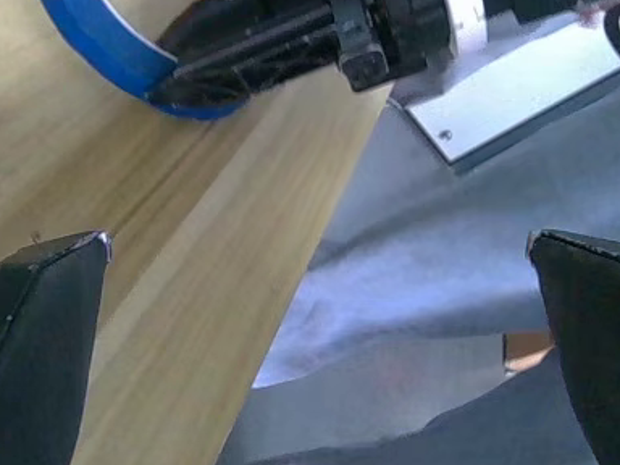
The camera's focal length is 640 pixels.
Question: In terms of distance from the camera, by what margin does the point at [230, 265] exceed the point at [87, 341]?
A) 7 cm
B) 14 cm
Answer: B

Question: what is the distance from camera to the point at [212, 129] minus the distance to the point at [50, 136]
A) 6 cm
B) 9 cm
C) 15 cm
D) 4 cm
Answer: A

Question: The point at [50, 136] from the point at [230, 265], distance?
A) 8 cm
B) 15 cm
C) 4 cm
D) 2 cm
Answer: A

